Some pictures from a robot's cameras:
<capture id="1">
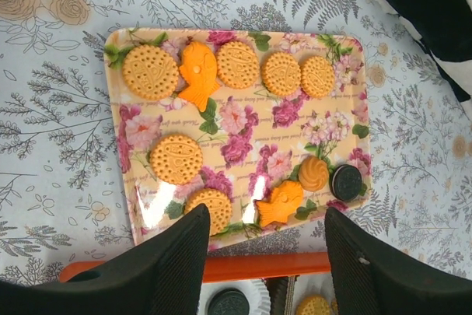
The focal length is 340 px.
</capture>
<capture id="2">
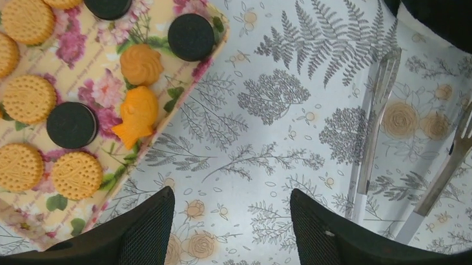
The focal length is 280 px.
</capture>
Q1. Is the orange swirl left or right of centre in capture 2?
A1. left

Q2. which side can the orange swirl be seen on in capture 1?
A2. right

